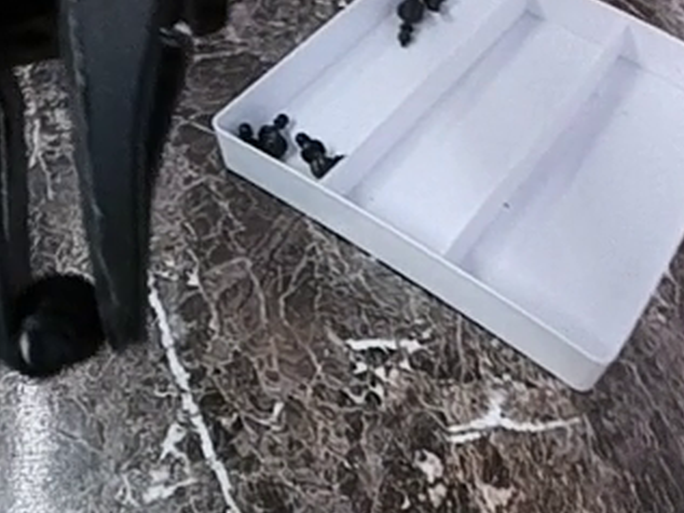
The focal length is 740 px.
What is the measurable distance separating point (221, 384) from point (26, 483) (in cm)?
11.6

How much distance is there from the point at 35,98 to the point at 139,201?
1.516ft

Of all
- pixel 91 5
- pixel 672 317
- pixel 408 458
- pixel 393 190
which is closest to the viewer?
pixel 91 5

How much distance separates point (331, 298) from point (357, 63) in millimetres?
190

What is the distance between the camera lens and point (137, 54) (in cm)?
10.4

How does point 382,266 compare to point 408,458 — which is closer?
point 408,458

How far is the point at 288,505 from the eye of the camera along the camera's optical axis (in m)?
0.34

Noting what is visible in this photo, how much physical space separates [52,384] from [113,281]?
1.001 ft

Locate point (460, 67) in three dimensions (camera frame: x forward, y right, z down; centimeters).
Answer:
(49.3, 8.3, -12.8)

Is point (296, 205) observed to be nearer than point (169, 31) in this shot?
No

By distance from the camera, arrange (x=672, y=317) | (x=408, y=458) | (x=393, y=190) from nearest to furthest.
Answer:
(x=408, y=458) < (x=672, y=317) < (x=393, y=190)

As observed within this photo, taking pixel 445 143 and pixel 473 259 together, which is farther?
pixel 445 143

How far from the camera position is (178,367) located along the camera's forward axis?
383 mm

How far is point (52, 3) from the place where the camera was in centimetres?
13.9

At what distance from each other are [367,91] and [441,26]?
92 millimetres

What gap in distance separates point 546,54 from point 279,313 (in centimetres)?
28.1

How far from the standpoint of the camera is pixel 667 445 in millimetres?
355

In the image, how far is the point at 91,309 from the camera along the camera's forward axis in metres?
0.11

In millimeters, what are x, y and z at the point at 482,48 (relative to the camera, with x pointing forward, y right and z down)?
(511, 102, -147)

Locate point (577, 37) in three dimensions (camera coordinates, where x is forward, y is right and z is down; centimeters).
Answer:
(52.7, 18.0, -16.5)

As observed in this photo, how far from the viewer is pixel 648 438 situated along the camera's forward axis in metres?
0.36

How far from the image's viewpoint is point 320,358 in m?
0.39

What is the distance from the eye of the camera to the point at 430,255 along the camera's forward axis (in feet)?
1.24
